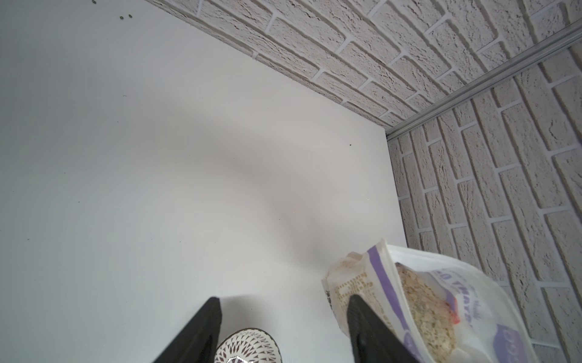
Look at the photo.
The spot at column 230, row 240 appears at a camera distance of 0.350 meters.
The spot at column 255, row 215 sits 0.387 meters from the camera.
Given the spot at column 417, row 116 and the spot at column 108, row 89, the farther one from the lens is the spot at column 417, row 116.
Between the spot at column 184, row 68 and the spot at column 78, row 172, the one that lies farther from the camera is the spot at column 184, row 68.
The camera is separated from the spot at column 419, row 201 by 0.695 meters.
